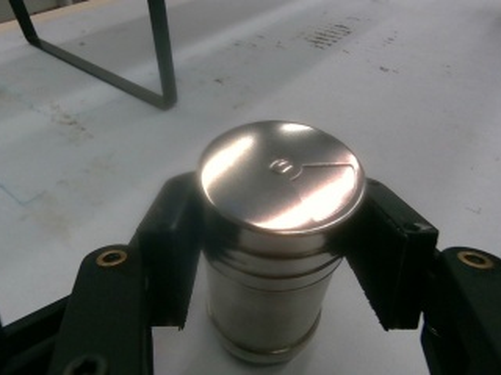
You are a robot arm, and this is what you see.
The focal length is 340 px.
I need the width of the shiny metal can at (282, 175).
3.5 cm
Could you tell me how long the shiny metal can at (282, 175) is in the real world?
7.2 cm
